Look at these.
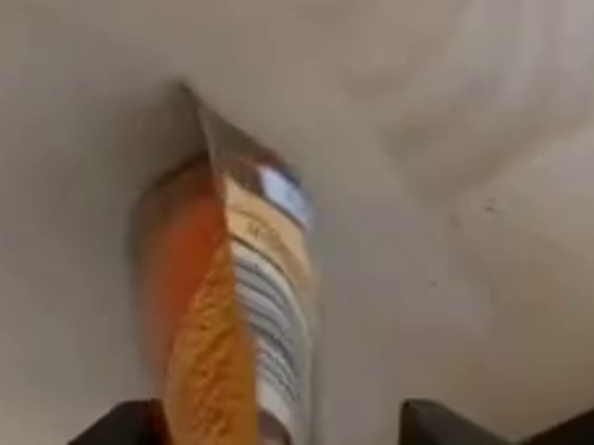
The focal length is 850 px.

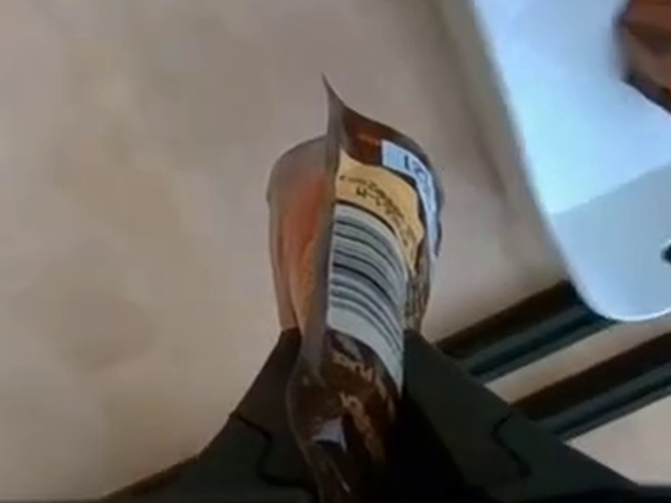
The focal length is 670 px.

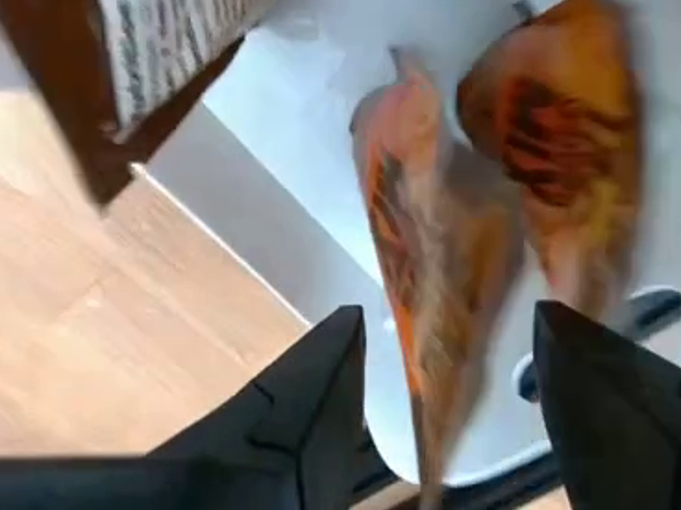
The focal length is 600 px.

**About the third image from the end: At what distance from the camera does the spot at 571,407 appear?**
171 mm

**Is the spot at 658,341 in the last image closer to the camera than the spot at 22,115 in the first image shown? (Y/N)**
N

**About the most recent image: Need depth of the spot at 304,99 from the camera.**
198 mm

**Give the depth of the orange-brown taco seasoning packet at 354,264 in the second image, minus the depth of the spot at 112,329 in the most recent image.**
-174 mm

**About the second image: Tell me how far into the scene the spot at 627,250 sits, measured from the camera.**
269 mm

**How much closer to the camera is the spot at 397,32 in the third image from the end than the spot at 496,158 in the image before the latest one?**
169 mm

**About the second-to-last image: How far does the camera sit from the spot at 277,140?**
278 mm

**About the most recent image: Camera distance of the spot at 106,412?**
284 mm

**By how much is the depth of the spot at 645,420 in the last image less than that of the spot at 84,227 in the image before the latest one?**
214 mm

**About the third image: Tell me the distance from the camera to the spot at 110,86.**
84 mm

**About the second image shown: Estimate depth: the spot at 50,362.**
301 mm

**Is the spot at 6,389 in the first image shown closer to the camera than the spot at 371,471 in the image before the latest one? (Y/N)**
N

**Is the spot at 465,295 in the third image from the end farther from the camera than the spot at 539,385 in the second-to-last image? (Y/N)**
N

